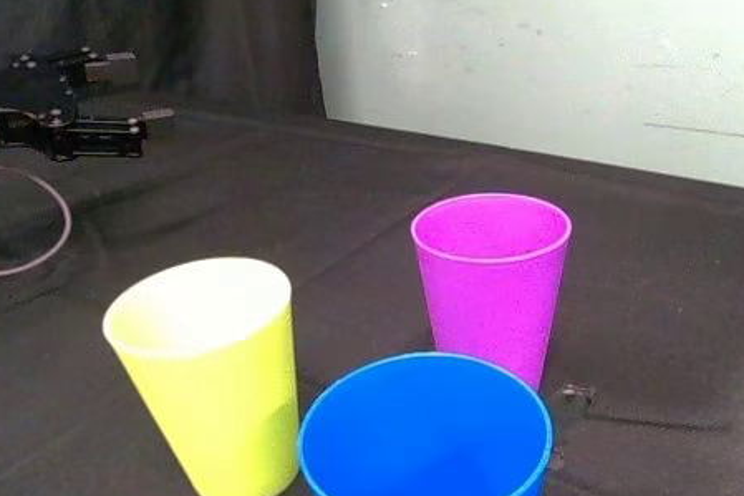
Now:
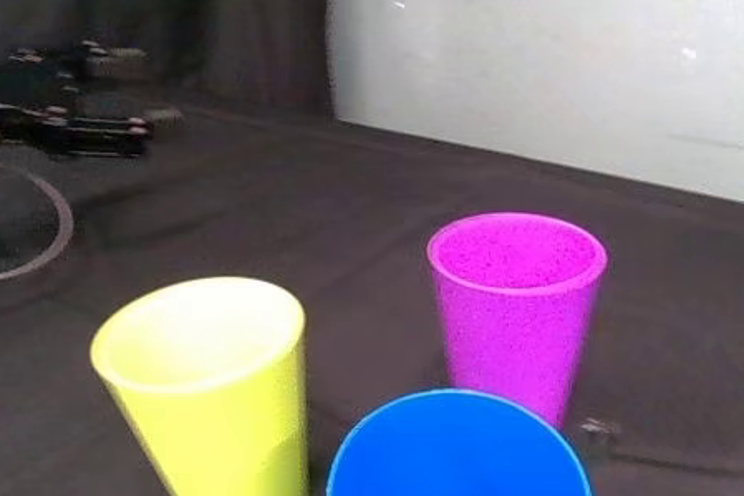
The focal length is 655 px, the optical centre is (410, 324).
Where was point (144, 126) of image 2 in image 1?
[143, 126]
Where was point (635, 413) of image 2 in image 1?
[610, 378]
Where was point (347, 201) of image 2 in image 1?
[337, 194]
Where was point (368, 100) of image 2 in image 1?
[358, 99]
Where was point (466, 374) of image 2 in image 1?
[448, 342]
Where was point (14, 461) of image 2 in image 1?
[27, 440]
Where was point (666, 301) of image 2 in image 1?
[642, 275]
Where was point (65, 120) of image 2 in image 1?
[65, 122]
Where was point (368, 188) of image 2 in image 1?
[357, 181]
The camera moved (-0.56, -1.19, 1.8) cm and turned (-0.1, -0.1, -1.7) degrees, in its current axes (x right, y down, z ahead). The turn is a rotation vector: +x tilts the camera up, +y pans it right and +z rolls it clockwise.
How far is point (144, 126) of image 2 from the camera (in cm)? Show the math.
Match in image 1: (143, 126)
Lens distortion: small
Corrected for the turn = (143, 126) rotated by (0.1, 0.1, 1.7) degrees = (150, 117)
Shift in y = 117 - 126 = -9 px, too small to triangulate
Depth: about 38.2 cm
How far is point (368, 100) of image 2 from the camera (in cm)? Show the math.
Match in image 1: (358, 99)
Lens distortion: small
Corrected for the turn = (358, 99) rotated by (0.1, 0.1, 1.7) degrees = (366, 96)
Shift in y = 96 - 100 = -4 px, too small to triangulate
Depth: about 99.5 cm
